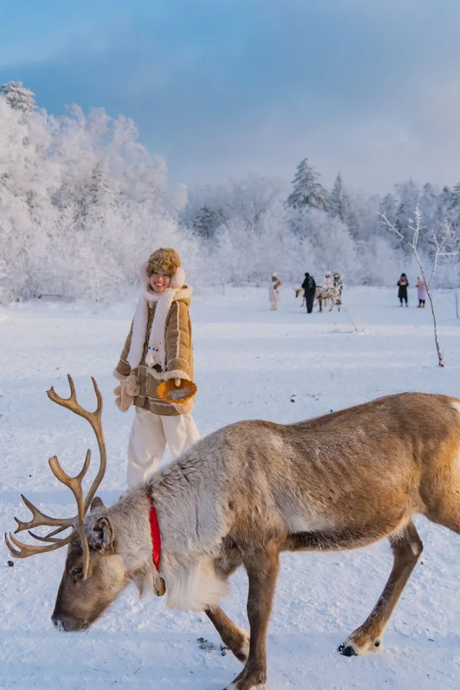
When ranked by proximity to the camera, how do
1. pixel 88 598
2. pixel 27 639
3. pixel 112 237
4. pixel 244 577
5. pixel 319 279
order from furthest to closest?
pixel 319 279
pixel 112 237
pixel 244 577
pixel 27 639
pixel 88 598

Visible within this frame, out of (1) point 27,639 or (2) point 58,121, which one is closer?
(1) point 27,639

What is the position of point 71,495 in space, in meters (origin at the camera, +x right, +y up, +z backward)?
(-1.47, -1.38, -5.24)

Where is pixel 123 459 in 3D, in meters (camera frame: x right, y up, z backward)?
(-1.18, -1.25, -6.26)

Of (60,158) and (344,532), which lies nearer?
(344,532)

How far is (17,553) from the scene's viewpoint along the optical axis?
272 cm

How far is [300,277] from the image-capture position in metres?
52.3

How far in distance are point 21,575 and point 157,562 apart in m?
1.67

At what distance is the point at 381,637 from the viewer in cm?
326

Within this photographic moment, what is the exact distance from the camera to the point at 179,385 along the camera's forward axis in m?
4.12

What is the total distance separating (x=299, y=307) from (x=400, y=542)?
24.8 metres

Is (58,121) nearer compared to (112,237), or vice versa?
(112,237)

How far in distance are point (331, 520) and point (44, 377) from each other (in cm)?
851

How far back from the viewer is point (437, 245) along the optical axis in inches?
570

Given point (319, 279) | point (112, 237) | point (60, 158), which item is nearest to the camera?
point (112, 237)

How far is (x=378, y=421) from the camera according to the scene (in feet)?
10.2

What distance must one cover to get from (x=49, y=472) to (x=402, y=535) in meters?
3.70

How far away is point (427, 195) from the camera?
7166 cm

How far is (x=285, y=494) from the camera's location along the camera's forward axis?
2.88 metres

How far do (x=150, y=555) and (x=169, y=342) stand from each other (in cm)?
180

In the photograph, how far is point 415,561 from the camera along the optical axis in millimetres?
3379

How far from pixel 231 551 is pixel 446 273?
48.8 meters

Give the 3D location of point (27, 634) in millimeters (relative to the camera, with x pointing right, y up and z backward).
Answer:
(-1170, -1655, -3314)
